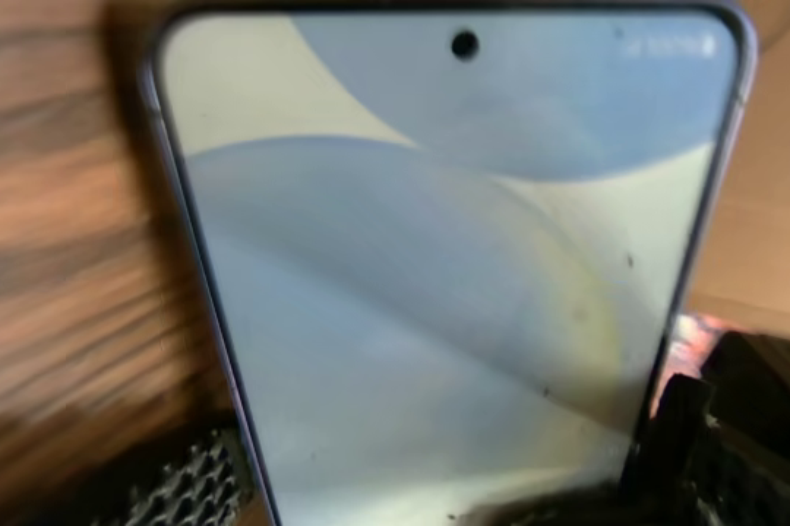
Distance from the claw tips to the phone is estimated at 2.2 in.
